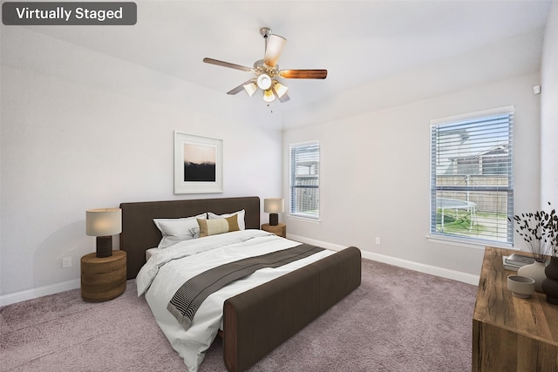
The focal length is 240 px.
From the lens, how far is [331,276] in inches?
96.7

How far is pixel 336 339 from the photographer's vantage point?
2004 mm

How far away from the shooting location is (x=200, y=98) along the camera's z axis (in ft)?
12.6

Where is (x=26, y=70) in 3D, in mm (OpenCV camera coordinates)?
(-2761, -1269, 2584)

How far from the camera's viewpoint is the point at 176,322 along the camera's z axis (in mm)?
1995

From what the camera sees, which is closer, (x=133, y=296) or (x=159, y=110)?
(x=133, y=296)

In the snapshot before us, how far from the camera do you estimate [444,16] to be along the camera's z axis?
7.32 ft

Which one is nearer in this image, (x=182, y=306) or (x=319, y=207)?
(x=182, y=306)

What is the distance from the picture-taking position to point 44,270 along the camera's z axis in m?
2.71

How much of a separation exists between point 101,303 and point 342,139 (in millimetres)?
4201

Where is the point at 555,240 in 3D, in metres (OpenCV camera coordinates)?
(1.48, 0.29, 1.27)

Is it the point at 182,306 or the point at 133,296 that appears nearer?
the point at 182,306

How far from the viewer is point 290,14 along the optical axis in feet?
7.24

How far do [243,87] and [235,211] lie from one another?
7.52 ft

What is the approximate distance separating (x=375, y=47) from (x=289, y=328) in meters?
3.06

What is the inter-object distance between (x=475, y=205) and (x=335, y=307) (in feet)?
7.72

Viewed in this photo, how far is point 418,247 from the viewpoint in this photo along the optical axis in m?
3.52

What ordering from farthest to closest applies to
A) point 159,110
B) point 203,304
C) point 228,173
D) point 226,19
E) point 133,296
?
1. point 228,173
2. point 159,110
3. point 133,296
4. point 226,19
5. point 203,304

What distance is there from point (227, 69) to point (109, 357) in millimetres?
3304

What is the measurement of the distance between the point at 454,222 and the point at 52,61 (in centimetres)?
539

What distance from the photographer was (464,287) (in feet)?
9.65

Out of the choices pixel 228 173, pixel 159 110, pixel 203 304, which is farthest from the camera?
pixel 228 173

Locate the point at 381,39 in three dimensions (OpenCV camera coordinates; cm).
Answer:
(112, -160, 257)
